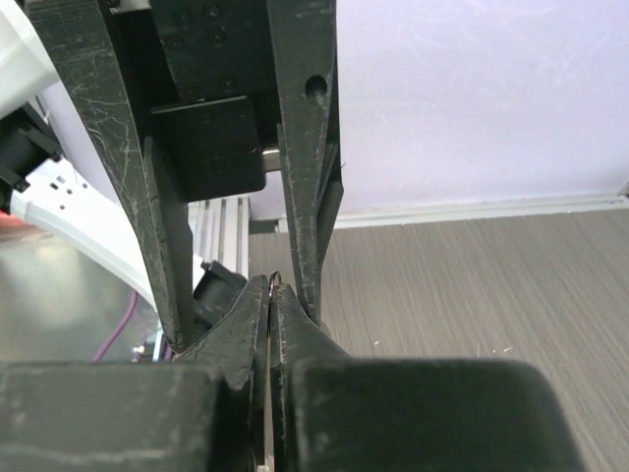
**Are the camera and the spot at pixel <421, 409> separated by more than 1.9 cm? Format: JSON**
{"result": true}

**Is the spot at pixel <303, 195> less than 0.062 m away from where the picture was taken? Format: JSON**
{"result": false}

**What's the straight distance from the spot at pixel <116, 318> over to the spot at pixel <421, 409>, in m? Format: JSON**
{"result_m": 0.635}

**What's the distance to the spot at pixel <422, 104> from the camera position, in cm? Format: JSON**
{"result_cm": 67.9}

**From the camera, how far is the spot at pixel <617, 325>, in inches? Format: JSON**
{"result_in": 23.4}

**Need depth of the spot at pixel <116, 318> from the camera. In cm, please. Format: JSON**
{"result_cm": 58.7}

